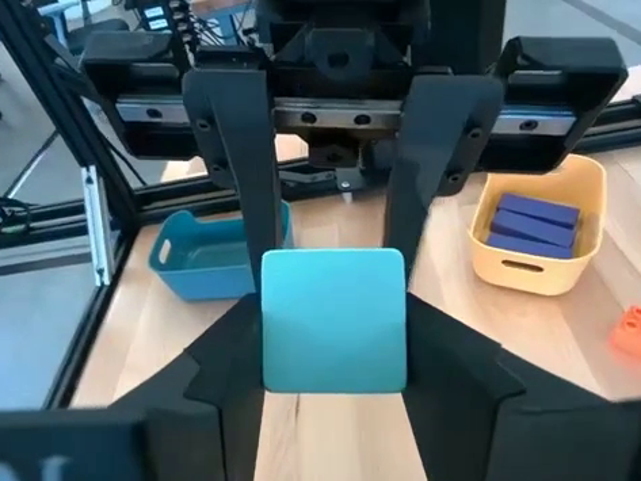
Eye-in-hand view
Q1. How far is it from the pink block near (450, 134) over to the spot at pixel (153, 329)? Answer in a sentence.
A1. I can't see the pink block here.

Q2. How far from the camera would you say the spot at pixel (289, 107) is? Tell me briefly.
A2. Looks like 6.2 inches.

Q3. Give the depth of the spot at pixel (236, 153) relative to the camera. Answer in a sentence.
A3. I'd estimate 5.8 inches.

